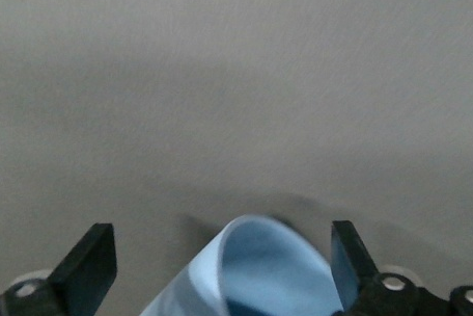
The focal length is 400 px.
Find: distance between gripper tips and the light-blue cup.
Around 3.3 centimeters.
